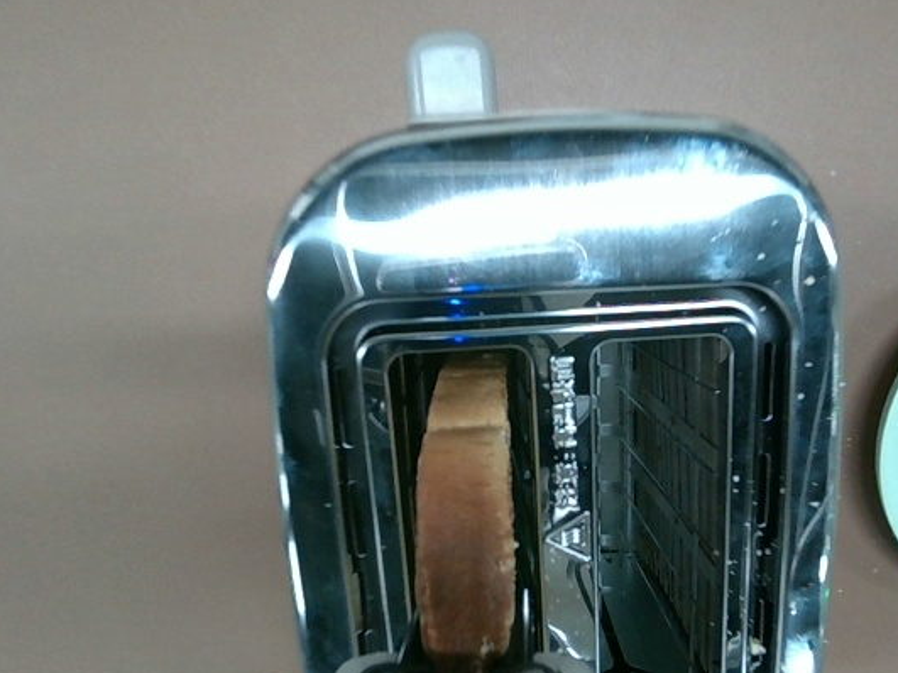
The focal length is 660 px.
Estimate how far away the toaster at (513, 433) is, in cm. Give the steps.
Real size ≈ 14.6 cm
Opposite edges: (277, 430), (835, 439)
Apparent size = √((835 - 277)² + (439 - 430)²) = 558 px
Depth = focal length · real size / apparent size = 660 · 14.6 / 558 = 17.3 cm
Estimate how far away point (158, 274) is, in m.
0.330
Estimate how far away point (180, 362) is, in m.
0.340
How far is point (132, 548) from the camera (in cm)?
36.1
